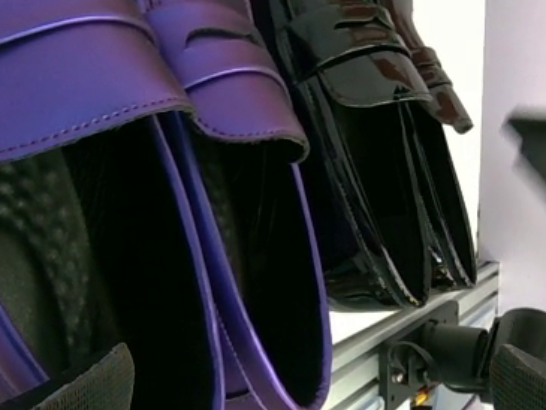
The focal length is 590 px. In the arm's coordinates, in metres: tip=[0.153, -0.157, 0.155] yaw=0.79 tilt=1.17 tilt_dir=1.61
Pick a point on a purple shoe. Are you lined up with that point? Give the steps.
Purple shoe: pixel (14, 205)
Going straight down, the gripper lands at: (41, 311)
Error right in the image ≈ -0.005 m
Error up in the image ≈ 0.037 m
Image right, in the arm's axes = (cos(yaw), sin(yaw)) = (cos(0.79), sin(0.79)) = (0.704, 0.710)
Image up, in the arm's axes = (-sin(yaw), cos(yaw)) = (-0.710, 0.704)
Move = error right × image right + error up × image up = -0.005 × (0.704, 0.710) + 0.037 × (-0.710, 0.704) = (-0.030, 0.022) m
Goal = tip + move = (0.153, -0.157) + (-0.030, 0.022) = (0.123, -0.135) m
Length of the move = √((-0.030)² + 0.022²) = 0.037 m
Lined up (within 0.02 m)? 0.037 ≥ 0.02, so no
